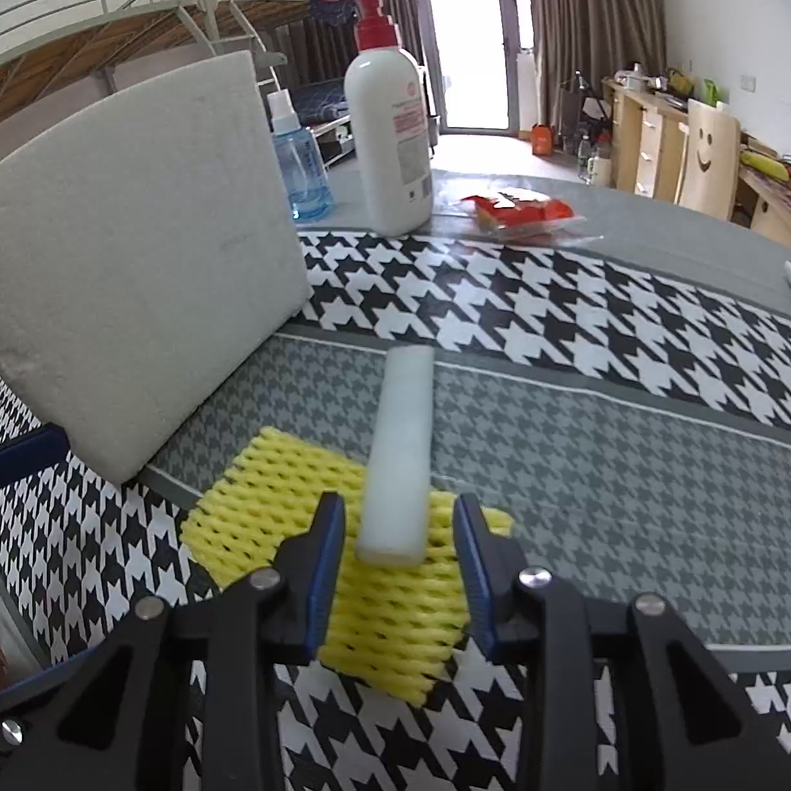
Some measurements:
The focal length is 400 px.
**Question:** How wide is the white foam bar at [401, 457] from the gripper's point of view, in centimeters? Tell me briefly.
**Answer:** The white foam bar at [401, 457] measures 2.3 cm across.

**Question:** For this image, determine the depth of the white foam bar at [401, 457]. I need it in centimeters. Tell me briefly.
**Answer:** The distance from the camera to the white foam bar at [401, 457] is 14.2 cm.

